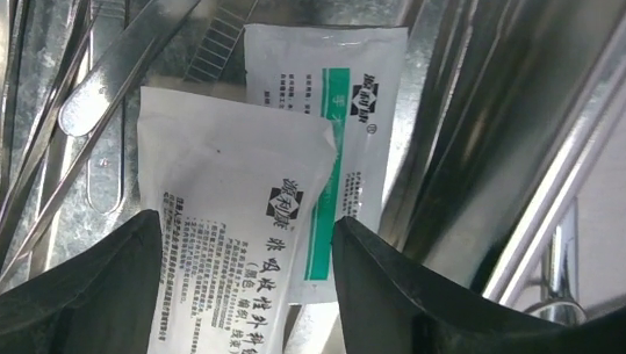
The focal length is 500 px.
From the camera, how far is pixel (369,266)? Report lengths in mm. Leave out the unit. 104
How far is pixel (57,296) located from pixel (244,190)? Report lengths in mm. Leave out the unit. 78
How far does the camera sit from pixel (331,112)? Report lengths in mm. Leave out the unit. 155
What distance separates pixel (331,112) from pixel (200,103)? Report lengths in mm. Leave out the unit. 40
